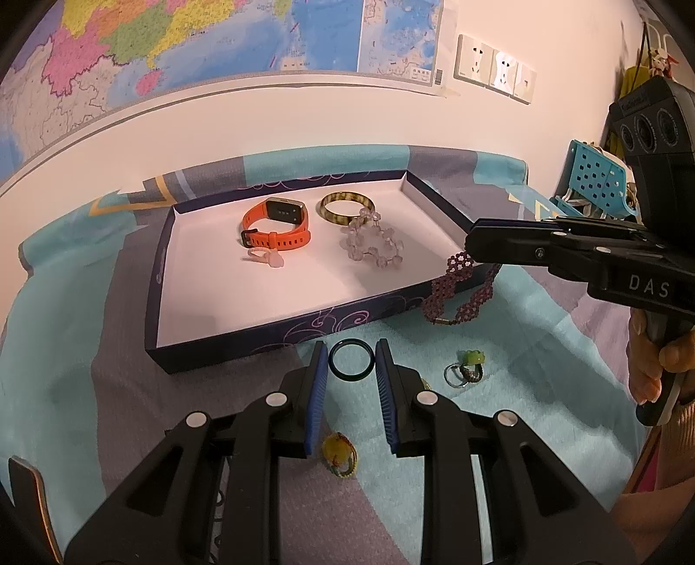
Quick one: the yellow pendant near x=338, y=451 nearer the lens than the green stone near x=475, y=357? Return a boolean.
True
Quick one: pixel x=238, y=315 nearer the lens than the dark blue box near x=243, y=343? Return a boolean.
False
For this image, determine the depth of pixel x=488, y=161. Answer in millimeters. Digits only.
463
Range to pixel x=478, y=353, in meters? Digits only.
0.172
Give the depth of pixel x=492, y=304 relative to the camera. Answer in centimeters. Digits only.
21.7
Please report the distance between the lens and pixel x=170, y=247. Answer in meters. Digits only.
0.216
